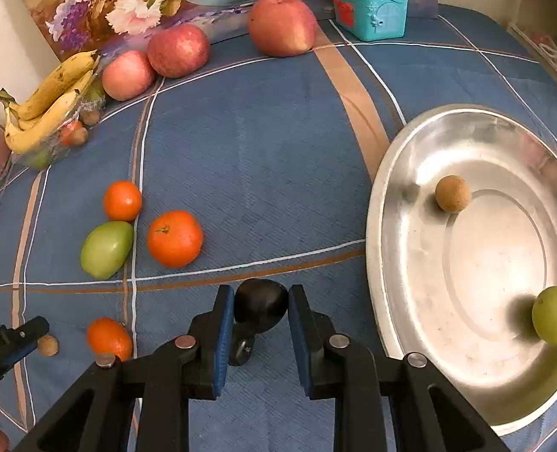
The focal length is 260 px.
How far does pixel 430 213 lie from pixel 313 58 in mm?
193

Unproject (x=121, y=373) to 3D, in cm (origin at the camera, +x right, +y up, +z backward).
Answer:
(-4.6, -4.5, -5.9)

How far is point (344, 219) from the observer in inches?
6.68

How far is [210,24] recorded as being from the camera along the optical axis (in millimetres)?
266

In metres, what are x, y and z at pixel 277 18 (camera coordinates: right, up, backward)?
(0.003, 0.206, -0.200)

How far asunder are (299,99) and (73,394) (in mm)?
239

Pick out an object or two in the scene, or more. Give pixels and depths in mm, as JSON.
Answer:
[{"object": "steel dish", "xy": [399, 172], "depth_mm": 149}, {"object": "dark plum", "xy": [261, 305], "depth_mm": 117}]

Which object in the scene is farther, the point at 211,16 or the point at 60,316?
the point at 211,16

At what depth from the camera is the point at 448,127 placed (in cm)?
15.5

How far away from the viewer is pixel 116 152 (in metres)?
0.24

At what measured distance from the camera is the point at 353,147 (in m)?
0.18

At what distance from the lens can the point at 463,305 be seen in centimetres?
13.5

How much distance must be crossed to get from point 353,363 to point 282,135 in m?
0.17

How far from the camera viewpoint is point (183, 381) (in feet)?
0.20

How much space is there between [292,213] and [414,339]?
11.5 centimetres

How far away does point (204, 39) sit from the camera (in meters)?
0.24

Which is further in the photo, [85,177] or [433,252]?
[85,177]

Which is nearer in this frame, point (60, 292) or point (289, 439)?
point (289, 439)
